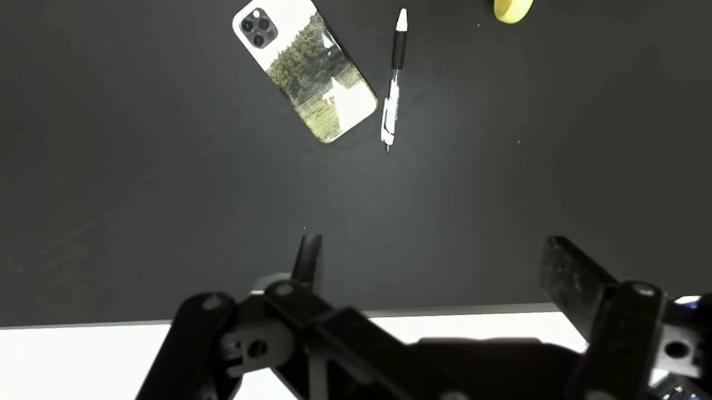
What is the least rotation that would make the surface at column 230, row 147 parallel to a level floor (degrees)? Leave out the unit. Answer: 0
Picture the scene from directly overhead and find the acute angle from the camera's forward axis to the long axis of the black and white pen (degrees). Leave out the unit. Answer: 6
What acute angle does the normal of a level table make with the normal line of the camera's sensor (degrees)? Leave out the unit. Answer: 25
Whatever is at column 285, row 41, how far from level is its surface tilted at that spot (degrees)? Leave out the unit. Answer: 2
